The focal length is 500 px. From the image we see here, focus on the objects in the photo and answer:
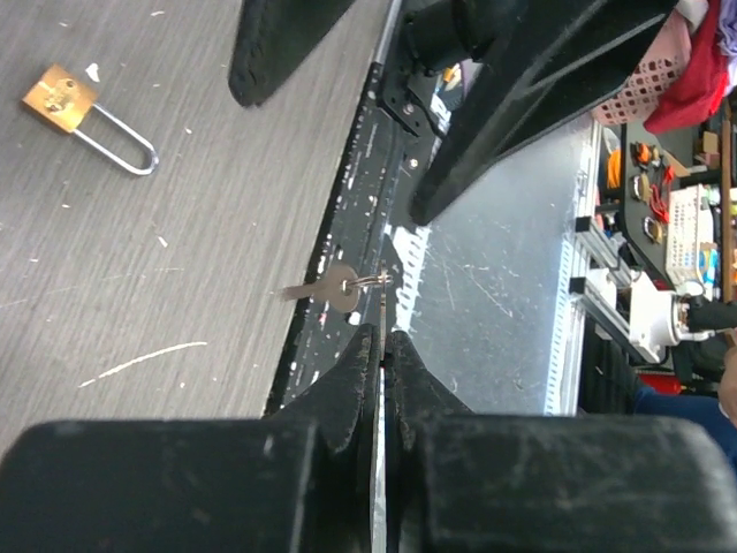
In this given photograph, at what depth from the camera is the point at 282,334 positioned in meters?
0.388

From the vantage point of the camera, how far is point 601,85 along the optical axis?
0.140 meters

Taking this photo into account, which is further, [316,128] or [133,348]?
[316,128]

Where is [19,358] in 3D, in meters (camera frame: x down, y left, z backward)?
(0.043, 0.182, -0.264)

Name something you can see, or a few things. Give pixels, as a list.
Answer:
- silver key (325, 287)

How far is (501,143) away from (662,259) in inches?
58.23

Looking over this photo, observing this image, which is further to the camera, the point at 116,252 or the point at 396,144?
the point at 396,144

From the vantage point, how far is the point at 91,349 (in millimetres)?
290

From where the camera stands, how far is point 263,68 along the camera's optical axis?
0.451 feet

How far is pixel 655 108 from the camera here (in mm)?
820

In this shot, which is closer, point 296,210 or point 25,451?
point 25,451

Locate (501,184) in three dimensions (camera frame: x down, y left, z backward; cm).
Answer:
(-12.1, -17.7, -65.6)

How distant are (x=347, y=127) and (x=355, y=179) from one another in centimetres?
4.7

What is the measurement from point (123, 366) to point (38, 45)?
0.611 ft

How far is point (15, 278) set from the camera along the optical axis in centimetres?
26.5

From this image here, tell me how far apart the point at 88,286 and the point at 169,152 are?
0.331 feet

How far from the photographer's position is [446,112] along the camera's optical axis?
1.853 feet

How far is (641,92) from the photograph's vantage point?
2.693 ft
